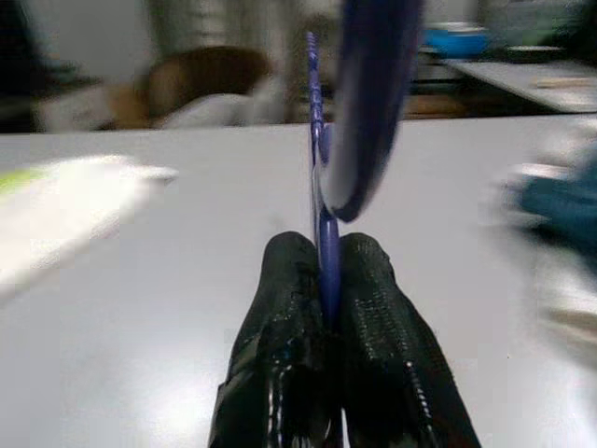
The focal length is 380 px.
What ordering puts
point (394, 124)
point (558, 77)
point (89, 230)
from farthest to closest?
1. point (558, 77)
2. point (89, 230)
3. point (394, 124)

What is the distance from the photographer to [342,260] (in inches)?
3.24

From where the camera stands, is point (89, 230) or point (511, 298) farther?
point (89, 230)

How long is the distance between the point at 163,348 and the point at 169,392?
0.038 m

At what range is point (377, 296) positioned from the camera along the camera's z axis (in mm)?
68

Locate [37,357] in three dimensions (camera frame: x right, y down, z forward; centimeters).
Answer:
(-18.5, 9.8, 27.3)

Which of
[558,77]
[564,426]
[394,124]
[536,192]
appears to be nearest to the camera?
[394,124]

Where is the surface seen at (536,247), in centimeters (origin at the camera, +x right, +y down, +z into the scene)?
(22.5, 2.4, 34.7)

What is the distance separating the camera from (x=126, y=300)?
1.055 feet

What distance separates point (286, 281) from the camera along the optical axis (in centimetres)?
7.3

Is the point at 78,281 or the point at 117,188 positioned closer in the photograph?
the point at 78,281

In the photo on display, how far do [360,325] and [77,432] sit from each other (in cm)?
23.9

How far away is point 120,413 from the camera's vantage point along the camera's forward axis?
23.4 centimetres

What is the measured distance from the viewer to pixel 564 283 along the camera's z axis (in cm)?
28.5

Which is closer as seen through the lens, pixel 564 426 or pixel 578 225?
pixel 564 426

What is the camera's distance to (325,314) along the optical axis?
72mm

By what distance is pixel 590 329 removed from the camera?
24.6cm

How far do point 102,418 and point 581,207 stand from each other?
37.9cm

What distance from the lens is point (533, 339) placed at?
0.262 meters

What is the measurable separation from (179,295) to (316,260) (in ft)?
0.875

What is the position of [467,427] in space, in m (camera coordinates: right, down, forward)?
(0.025, 0.030, 0.054)

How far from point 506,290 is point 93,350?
32.2cm
